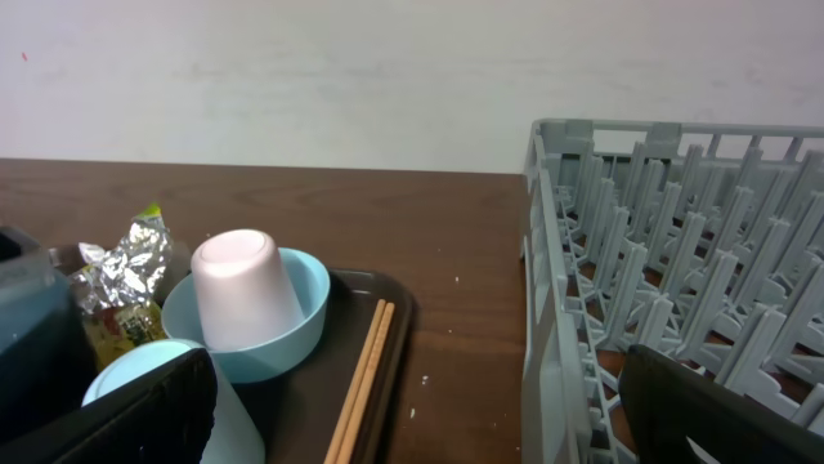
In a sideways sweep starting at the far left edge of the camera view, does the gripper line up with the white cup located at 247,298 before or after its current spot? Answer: Before.
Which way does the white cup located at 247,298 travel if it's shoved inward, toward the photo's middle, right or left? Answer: Right.
